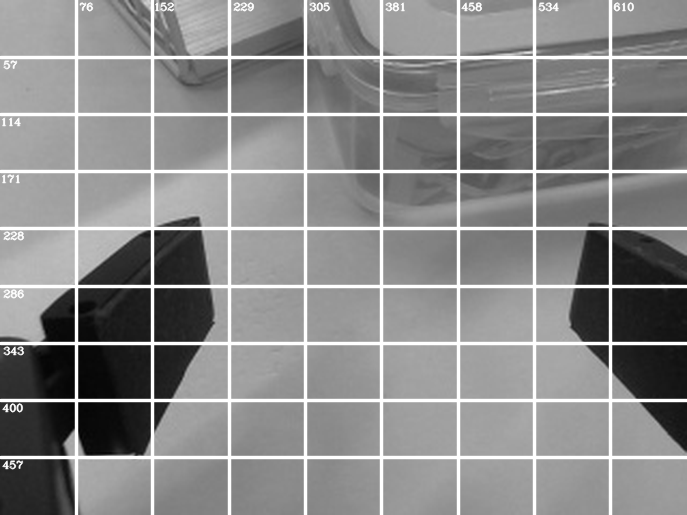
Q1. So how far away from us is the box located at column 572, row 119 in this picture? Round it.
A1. About 5 inches.

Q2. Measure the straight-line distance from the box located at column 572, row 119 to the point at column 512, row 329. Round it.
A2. Looks like 3 inches.

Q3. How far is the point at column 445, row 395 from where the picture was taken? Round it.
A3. It's 5 inches away.

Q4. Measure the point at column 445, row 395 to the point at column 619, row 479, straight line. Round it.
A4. Somewhere around 2 inches.

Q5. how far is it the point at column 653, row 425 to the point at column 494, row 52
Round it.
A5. Approximately 5 inches.

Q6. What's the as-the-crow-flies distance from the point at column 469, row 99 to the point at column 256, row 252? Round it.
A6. The distance is about 3 inches.

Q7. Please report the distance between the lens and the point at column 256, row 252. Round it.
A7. I'd say 6 inches.

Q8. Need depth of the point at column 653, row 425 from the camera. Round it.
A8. It's about 5 inches away.

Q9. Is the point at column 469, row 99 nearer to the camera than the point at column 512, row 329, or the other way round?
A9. Should be the point at column 469, row 99.

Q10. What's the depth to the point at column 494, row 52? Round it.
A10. I'd say 5 inches.

